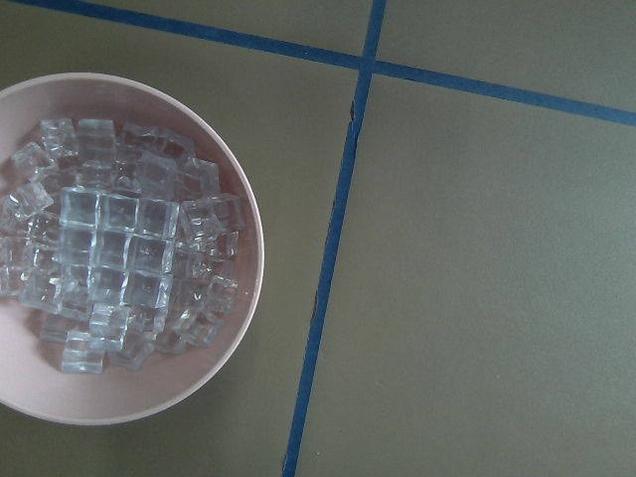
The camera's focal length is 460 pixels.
Q1. What is the depth value of the point at (40, 22)?
(1) 16 cm
(2) 34 cm
A1. (2)

Q2. Less than 20 cm between the lens and the point at (40, 303)?
(1) Yes
(2) No
A2. (2)

Q3. Quick one: depth of the point at (596, 347)?
(1) 81 cm
(2) 177 cm
(3) 17 cm
(4) 37 cm
A3. (4)

Q4. What is the depth value of the point at (515, 198)?
(1) 19 cm
(2) 36 cm
A4. (2)

